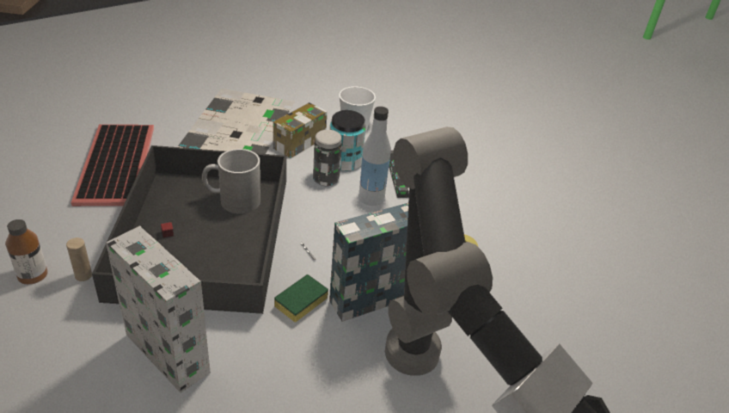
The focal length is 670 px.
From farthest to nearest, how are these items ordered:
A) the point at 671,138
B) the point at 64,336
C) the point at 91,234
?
the point at 671,138 → the point at 91,234 → the point at 64,336

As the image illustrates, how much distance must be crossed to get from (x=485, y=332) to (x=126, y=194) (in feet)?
3.054

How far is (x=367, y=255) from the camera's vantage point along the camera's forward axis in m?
1.161

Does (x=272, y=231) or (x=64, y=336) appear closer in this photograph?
(x=64, y=336)

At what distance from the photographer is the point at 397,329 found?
1.130 metres

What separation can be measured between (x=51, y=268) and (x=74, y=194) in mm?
211

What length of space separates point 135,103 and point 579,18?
157.9 centimetres

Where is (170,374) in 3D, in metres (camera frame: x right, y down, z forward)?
(-0.315, 0.273, 1.096)

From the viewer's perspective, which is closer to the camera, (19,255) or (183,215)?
(19,255)

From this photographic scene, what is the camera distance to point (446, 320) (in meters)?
1.117

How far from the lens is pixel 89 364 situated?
1130 mm

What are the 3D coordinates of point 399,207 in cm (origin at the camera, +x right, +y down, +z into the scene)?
(6.2, 0.2, 120.0)

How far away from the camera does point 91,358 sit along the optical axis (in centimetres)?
114.0

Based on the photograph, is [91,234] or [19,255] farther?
[91,234]

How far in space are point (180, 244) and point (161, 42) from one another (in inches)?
35.70

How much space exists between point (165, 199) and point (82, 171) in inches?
8.20

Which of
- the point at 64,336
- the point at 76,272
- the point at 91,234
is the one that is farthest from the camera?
the point at 91,234

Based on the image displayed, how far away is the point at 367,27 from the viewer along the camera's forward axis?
222.2cm

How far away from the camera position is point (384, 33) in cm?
220.2

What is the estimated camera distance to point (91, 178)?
4.872ft

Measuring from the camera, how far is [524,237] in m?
1.473

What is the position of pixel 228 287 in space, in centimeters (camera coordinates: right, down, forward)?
(-24.3, 14.5, 120.3)

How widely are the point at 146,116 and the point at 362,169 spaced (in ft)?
2.029
